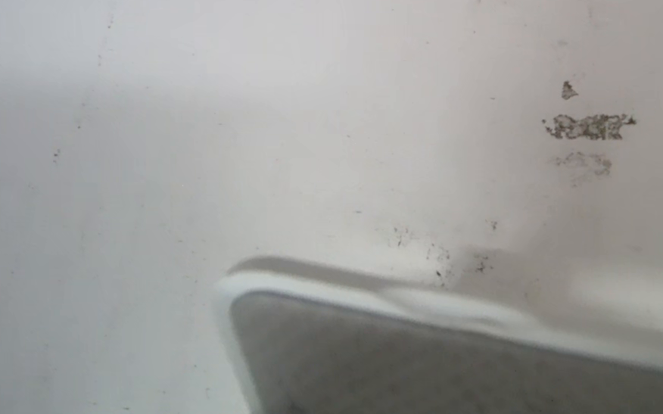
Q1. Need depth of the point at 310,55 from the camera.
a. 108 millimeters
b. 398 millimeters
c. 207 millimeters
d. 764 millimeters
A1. c.

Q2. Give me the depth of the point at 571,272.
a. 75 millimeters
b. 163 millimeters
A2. b.

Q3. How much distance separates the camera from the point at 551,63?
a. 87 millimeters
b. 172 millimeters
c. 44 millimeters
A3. b.

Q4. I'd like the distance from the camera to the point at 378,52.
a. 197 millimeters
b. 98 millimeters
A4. a.

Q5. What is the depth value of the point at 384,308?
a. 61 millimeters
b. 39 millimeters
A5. a.

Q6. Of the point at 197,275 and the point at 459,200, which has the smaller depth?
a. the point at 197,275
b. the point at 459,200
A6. b.

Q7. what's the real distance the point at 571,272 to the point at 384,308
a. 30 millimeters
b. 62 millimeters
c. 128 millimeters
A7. c.

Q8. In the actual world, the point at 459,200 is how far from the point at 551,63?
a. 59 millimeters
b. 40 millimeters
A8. a.

